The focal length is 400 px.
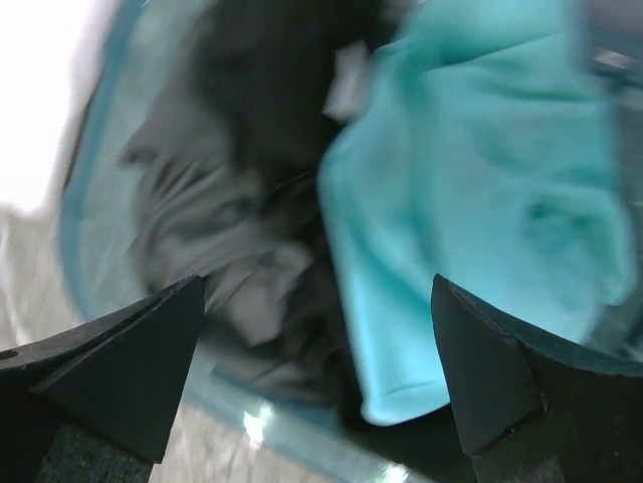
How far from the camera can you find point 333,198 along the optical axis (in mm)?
192

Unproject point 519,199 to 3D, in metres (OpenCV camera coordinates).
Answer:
(0.097, -0.020, 0.201)

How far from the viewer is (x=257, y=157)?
221 millimetres

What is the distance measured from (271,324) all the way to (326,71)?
5.85 inches

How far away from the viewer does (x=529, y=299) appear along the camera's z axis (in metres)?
0.207

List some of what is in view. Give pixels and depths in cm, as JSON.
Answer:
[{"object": "pale neck tag", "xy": [347, 81], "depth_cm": 18.7}, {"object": "teal t-shirt", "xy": [472, 181], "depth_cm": 19.6}]

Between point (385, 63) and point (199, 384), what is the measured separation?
204 mm

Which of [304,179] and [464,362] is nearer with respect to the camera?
[464,362]

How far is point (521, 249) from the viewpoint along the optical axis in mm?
206

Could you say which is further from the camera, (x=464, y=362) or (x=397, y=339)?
(x=397, y=339)

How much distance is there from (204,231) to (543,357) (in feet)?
0.676

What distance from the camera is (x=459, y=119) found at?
19.3 cm

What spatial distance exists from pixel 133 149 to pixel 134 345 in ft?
0.564

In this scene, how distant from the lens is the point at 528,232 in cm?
20.7

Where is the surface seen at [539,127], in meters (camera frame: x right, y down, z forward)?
(0.104, -0.056, 0.195)

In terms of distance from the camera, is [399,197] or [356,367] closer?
[399,197]

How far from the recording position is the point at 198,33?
0.716 feet

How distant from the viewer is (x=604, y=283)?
223mm
